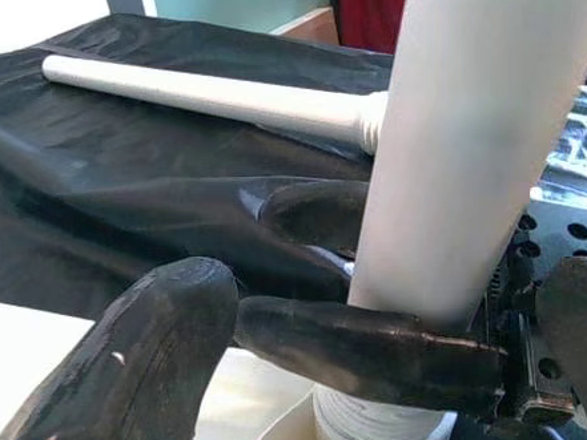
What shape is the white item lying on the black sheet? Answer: It's a long, thin cylinder with a wider end.
Q: distance between the spot seen at (385, 426) and the surface at (63, 269)? Answer: Just about 8.3 inches.
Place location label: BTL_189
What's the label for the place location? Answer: BTL_189
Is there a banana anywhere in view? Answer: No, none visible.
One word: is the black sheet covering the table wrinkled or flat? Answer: Wrinkled
What depth would a depth sensor at the camera report for the surface at (361, 137)? Answer: Its depth is about 15.5 inches.
Let me know the depth of the spot seen at (385, 426). Answer: 7.2 inches or so.
